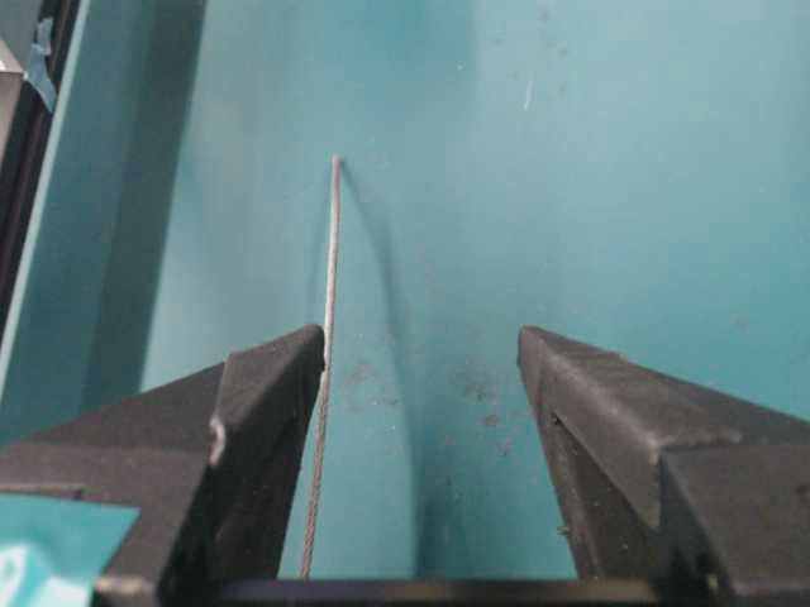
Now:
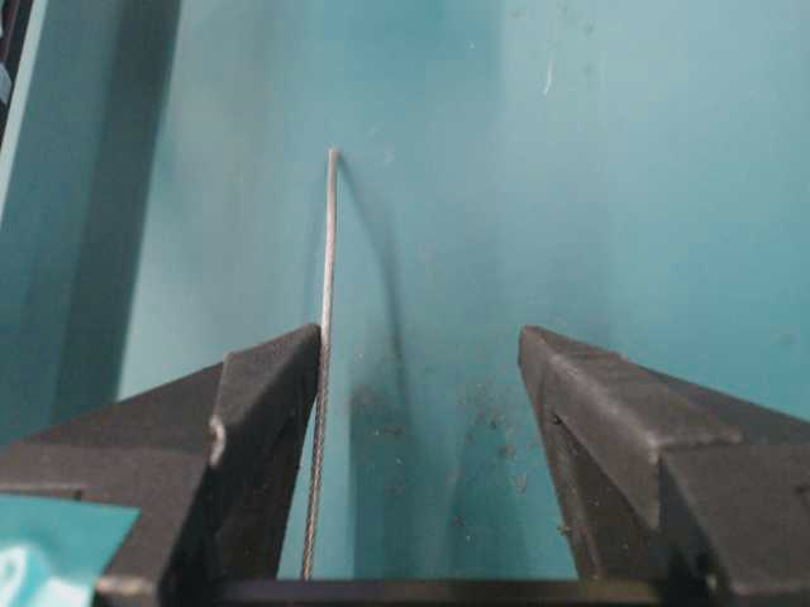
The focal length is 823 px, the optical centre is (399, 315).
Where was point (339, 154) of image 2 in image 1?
[342, 160]
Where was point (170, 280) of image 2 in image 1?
[191, 269]
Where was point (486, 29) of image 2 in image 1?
[473, 52]
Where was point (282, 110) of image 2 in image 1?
[291, 121]
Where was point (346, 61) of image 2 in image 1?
[348, 79]
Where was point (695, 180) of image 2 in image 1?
[657, 185]
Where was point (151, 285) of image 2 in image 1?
[174, 273]
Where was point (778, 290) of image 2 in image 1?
[731, 282]
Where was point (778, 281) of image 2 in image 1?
[731, 274]
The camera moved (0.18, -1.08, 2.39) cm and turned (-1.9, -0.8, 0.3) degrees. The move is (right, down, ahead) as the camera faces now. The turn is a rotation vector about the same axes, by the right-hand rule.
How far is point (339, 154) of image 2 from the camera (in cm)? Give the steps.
In image 1: (342, 160)
Lens distortion: small
Corrected for the turn = (342, 160) rotated by (1.9, 0.8, -0.3) degrees = (352, 132)
Disparity in y = 132 - 154 = -22 px
Pixels from centre = 132 - 315 = -183 px
Depth = (focal length × move down - pixels from centre × move ahead) / disparity = (823 × (-1.08) - (-183) × 2.39) / (-22) = (-888.84 - (-437.37)) / (-22) = -451.47 / (-22) = 20.5 cm
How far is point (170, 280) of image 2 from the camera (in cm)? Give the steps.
In image 1: (191, 269)
Lens distortion: small
Corrected for the turn = (191, 269) rotated by (1.9, 0.8, -0.3) degrees = (202, 243)
Disparity in y = 243 - 280 = -37 px
Pixels from centre = 243 - 315 = -72 px
Depth = (focal length × move down - pixels from centre × move ahead) / disparity = (823 × (-1.08) - (-72) × 2.39) / (-37) = (-888.84 - (-172.08)) / (-37) = -716.76 / (-37) = 19.4 cm
